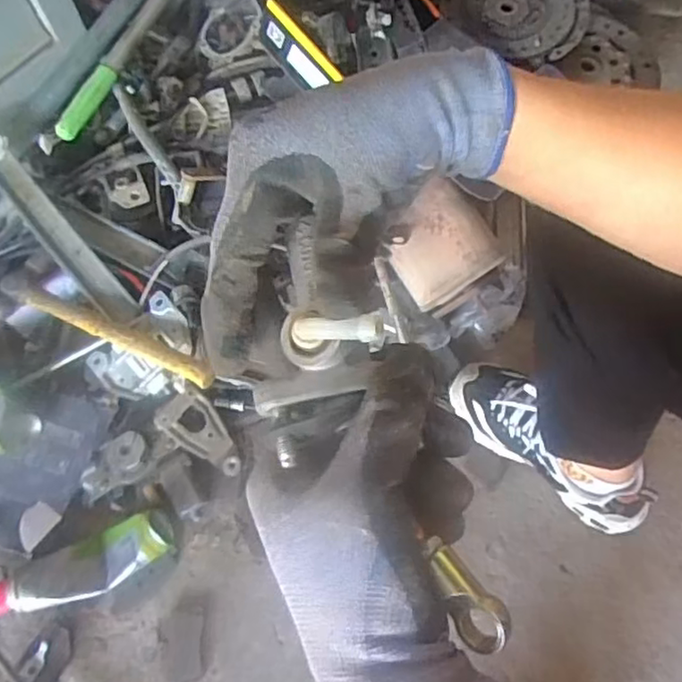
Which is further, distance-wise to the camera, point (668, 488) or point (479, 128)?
point (668, 488)

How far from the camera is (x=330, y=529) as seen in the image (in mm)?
216

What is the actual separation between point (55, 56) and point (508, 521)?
909 mm

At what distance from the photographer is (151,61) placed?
1042mm

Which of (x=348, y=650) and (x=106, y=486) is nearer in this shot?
(x=348, y=650)

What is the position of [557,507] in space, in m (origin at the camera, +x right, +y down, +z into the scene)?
(0.263, 0.203, 0.782)

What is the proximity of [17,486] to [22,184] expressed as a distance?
41.3 cm

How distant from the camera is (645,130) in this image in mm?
289

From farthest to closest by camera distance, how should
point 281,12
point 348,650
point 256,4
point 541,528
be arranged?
point 256,4, point 281,12, point 541,528, point 348,650

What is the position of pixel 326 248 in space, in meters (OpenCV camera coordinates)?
(-0.005, -0.034, 0.242)

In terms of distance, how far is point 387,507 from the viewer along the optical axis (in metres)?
0.218

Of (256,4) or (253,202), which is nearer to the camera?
(253,202)

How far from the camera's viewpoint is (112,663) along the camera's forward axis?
2.487 feet

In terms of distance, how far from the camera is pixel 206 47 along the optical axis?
0.987 meters

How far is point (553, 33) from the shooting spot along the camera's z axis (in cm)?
94.7

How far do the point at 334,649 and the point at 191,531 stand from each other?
63.8 cm

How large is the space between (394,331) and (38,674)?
572 mm

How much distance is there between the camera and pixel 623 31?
3.355 ft

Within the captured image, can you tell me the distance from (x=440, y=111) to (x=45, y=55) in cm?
89.9

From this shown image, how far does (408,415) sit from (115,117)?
90.4cm

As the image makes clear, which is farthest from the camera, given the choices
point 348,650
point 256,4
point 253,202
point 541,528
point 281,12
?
point 256,4

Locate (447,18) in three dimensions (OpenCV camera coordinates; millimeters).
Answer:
(159, -480, 951)

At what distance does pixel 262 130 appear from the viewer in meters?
0.255
